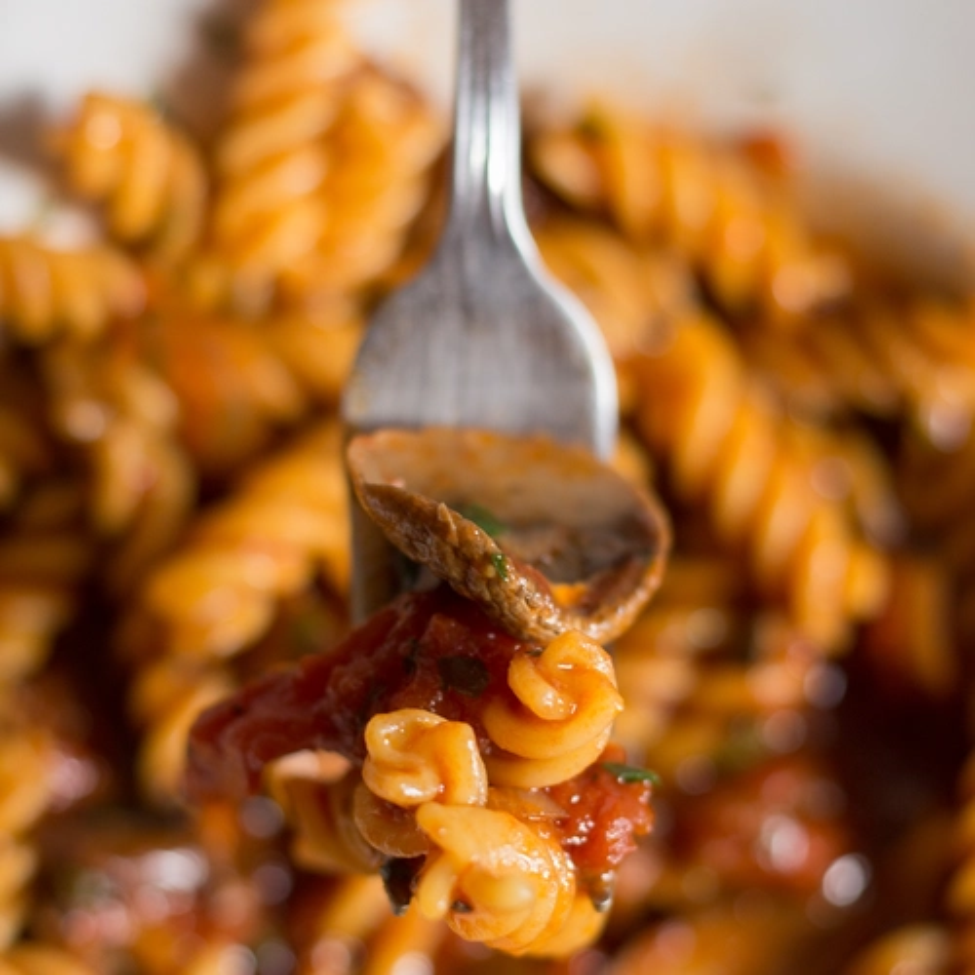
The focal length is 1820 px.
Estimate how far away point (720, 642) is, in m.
0.228
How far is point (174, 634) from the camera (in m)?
0.199
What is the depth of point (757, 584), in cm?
22.5
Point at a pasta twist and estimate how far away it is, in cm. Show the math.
Pixel: (759, 484)
Edge pixels: (665, 348), (853, 621)
Span in the image = √((853 − 665)² + (621 − 348)²) = 331 px
Physical span ≈ 4.0 cm
Distance = focal length × physical span / span in the image = 1820 × 4.0 / 331 = 22.0 cm
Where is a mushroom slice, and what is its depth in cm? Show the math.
Pixel: (517, 525)
Edge pixels: (350, 455), (658, 584)
Span in the image = √((658 − 350)² + (584 − 455)²) = 334 px
Physical span ≈ 2.8 cm
Distance = focal length × physical span / span in the image = 1820 × 2.8 / 334 = 15.3 cm
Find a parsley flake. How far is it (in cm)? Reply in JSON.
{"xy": [632, 773], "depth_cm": 14.0}
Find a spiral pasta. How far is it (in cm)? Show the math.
Pixel: (231, 595)
Edge pixels: (141, 775), (336, 428)
Span in the image = √((336 − 141)² + (775 − 428)²) = 398 px
Physical span ≈ 4.4 cm
Distance = focal length × physical span / span in the image = 1820 × 4.4 / 398 = 20.1 cm
